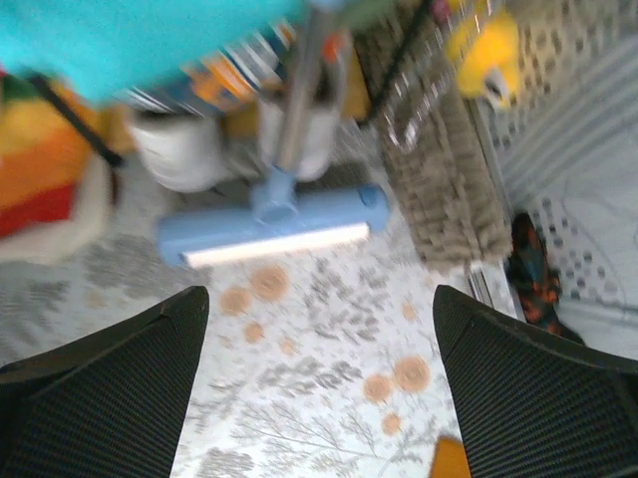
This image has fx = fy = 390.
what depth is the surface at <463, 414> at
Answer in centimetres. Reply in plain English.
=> The range from the camera to the surface at <463, 414> is 11.8 centimetres.
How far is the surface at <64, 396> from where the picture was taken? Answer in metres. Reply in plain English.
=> The distance from the camera to the surface at <64, 396> is 0.066 metres.
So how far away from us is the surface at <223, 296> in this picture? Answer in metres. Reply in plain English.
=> The estimated depth of the surface at <223, 296> from the camera is 0.408 metres.
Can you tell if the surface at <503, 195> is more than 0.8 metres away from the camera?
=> no
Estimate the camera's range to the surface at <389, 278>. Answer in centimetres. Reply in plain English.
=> Relative to the camera, the surface at <389, 278> sits at a depth of 43.0 centimetres.
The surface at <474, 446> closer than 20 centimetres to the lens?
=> yes
